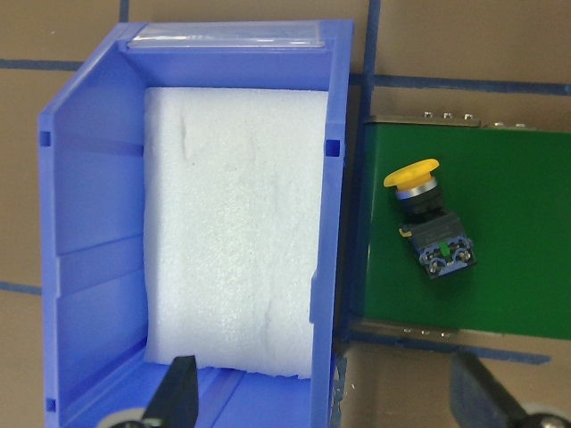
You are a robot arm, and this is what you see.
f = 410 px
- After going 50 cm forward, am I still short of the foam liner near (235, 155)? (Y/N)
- N
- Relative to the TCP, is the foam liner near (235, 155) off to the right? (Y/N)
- N
